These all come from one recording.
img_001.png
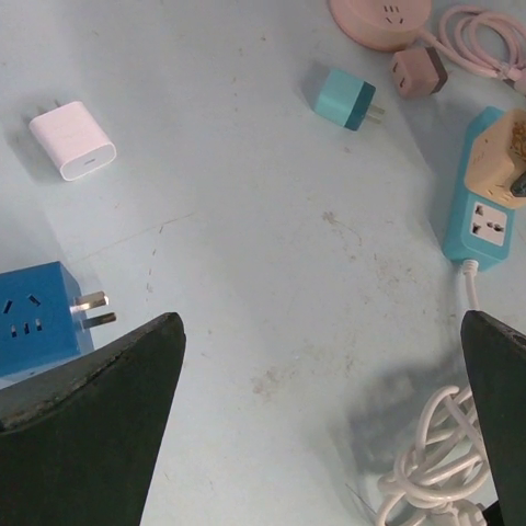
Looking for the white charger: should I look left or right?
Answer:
left
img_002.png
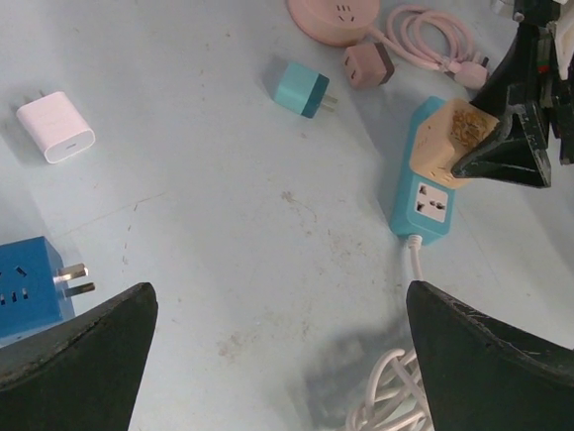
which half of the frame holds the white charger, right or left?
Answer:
left
